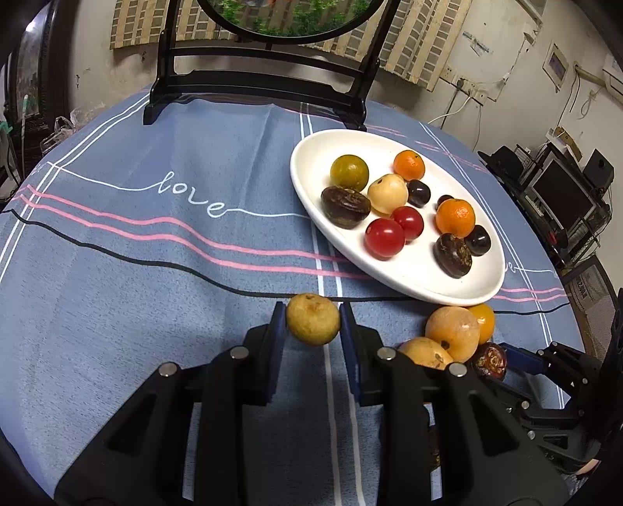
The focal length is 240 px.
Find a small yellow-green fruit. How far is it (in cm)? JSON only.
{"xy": [312, 319], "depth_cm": 10.9}
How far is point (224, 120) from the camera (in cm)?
28.2
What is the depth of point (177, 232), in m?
0.145
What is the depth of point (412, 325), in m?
0.162
